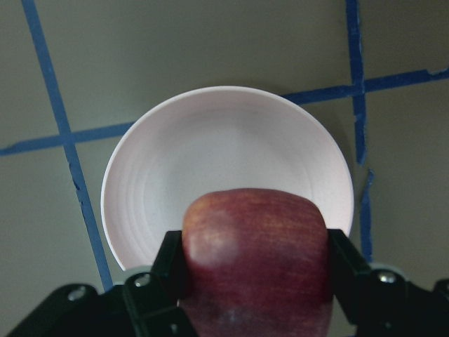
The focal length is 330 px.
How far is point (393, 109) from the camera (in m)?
0.26
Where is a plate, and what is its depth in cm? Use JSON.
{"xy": [215, 138], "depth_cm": 26.1}
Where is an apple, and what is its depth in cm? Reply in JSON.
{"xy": [255, 242], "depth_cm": 13.1}
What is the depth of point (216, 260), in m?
0.13
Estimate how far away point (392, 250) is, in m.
0.29
